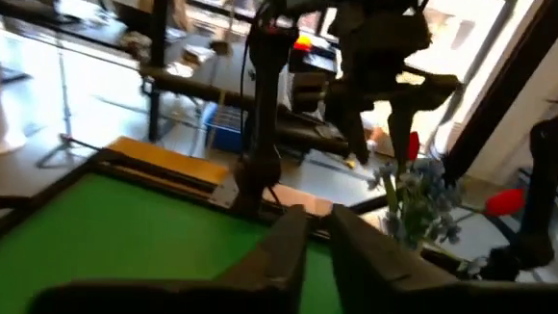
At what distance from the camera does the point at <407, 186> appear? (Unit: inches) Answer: 18.3
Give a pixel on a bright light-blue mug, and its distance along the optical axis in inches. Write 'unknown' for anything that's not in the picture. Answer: unknown
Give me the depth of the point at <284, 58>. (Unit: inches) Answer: 24.3
